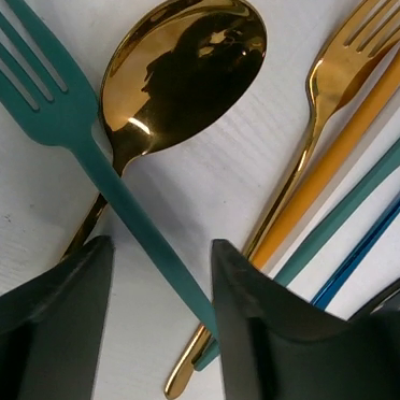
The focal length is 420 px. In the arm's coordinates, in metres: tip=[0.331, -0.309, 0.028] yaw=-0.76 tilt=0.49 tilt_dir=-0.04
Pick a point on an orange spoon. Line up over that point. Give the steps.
Orange spoon: at (396, 74)
Going straight down, the gripper lands at: (159, 242)
Offset right in the image: about 0.088 m
Offset up in the image: about 0.052 m
Image right, in the arm's axes = (cos(yaw), sin(yaw)) = (cos(-0.76), sin(-0.76)) = (0.725, -0.689)
Image up, in the arm's axes = (-sin(yaw), cos(yaw)) = (0.689, 0.725)
Move = offset right * image right + offset up * image up = 0.088 * (0.725, -0.689) + 0.052 * (0.689, 0.725) = (0.100, -0.023) m
Goal = tip + move = (0.331, -0.309) + (0.100, -0.023) = (0.431, -0.332) m
Length of the move = sqrt(0.100^2 + (-0.023)^2) = 0.103 m
Lined up before moving (within 0.02 m)? 0.103 >= 0.02, so no
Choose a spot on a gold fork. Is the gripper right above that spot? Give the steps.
Gold fork: at (342, 67)
Going straight down, the gripper lands at: (159, 242)
Offset right in the image: about 0.066 m
Offset up in the image: about 0.056 m
Image right, in the arm's axes = (cos(yaw), sin(yaw)) = (cos(-0.76), sin(-0.76)) = (0.725, -0.689)
Image up, in the arm's axes = (-sin(yaw), cos(yaw)) = (0.689, 0.725)
Move = offset right * image right + offset up * image up = 0.066 * (0.725, -0.689) + 0.056 * (0.689, 0.725) = (0.086, -0.005) m
Goal = tip + move = (0.331, -0.309) + (0.086, -0.005) = (0.417, -0.314) m
Length of the move = sqrt(0.086^2 + (-0.005)^2) = 0.086 m
Lined up (within 0.02 m)? 0.086 >= 0.02, so no
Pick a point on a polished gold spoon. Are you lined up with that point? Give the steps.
Polished gold spoon: at (186, 63)
Going straight down, the gripper lands at: (159, 242)
Offset right in the image: about 0.010 m
Offset up in the image: about 0.062 m
Image right, in the arm's axes = (cos(yaw), sin(yaw)) = (cos(-0.76), sin(-0.76)) = (0.725, -0.689)
Image up, in the arm's axes = (-sin(yaw), cos(yaw)) = (0.689, 0.725)
Move = offset right * image right + offset up * image up = 0.010 * (0.725, -0.689) + 0.062 * (0.689, 0.725) = (0.050, 0.038) m
Goal = tip + move = (0.331, -0.309) + (0.050, 0.038) = (0.381, -0.271) m
Length of the move = sqrt(0.050^2 + 0.038^2) = 0.063 m
Lined up (within 0.02 m)? 0.063 >= 0.02, so no
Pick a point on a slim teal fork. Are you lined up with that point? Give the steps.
Slim teal fork: at (53, 111)
Going straight down, the gripper lands at: (159, 242)
Offset right in the image: about -0.029 m
Offset up in the image: about 0.052 m
Image right, in the arm's axes = (cos(yaw), sin(yaw)) = (cos(-0.76), sin(-0.76)) = (0.725, -0.689)
Image up, in the arm's axes = (-sin(yaw), cos(yaw)) = (0.689, 0.725)
Move = offset right * image right + offset up * image up = -0.029 * (0.725, -0.689) + 0.052 * (0.689, 0.725) = (0.015, 0.058) m
Goal = tip + move = (0.331, -0.309) + (0.015, 0.058) = (0.346, -0.251) m
Length of the move = sqrt(0.015^2 + 0.058^2) = 0.060 m
Lined up (within 0.02 m)? 0.060 >= 0.02, so no
